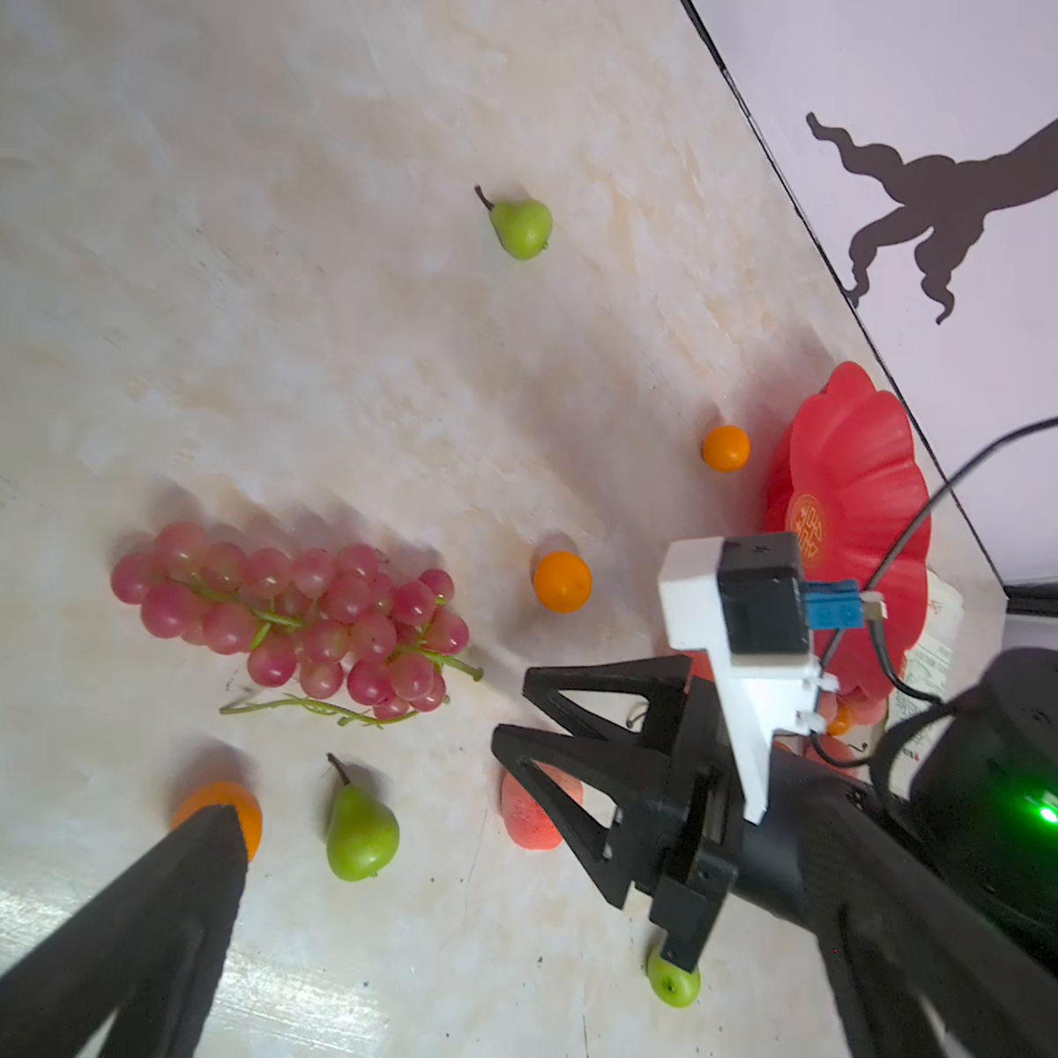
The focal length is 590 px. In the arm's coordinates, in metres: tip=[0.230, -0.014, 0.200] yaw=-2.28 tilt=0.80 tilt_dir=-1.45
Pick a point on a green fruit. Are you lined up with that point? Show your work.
Green fruit: at (363, 835)
Spot straight below the gripper: (264, 681)
Gap right in the picture ≈ 0.043 m
Gap up in the picture ≈ -0.065 m
Picture right, in the arm's axes = (cos(yaw), sin(yaw)) = (cos(-2.28), sin(-2.28)) = (-0.651, -0.759)
Picture up, in the arm's axes = (-sin(yaw), cos(yaw)) = (0.759, -0.651)
Move = gap right × picture right + gap up × picture up = 0.043 × (-0.651, -0.759) + (-0.065) × (0.759, -0.651) = (-0.077, 0.010) m
New position = tip + move = (0.230, -0.014) + (-0.077, 0.010) = (0.153, -0.004) m
Length of the move = √((-0.077)² + 0.010²) = 0.078 m
Lined up (within 0.02 m)? 0.078 ≥ 0.02, so no
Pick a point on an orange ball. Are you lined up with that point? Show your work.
Orange ball: at (728, 443)
Spot straight below the gripper: (264, 681)
Gap right in the picture ≈ 0.307 m
Gap up in the picture ≈ 0.121 m
Picture right, in the arm's axes = (cos(yaw), sin(yaw)) = (cos(-2.28), sin(-2.28)) = (-0.651, -0.759)
Picture up, in the arm's axes = (-sin(yaw), cos(yaw)) = (0.759, -0.651)
Move = gap right × picture right + gap up × picture up = 0.307 × (-0.651, -0.759) + 0.121 × (0.759, -0.651) = (-0.108, -0.312) m
New position = tip + move = (0.230, -0.014) + (-0.108, -0.312) = (0.122, -0.326) m
Length of the move = √((-0.108)² + (-0.312)²) = 0.330 m
Lined up (within 0.02 m)? 0.330 ≥ 0.02, so no
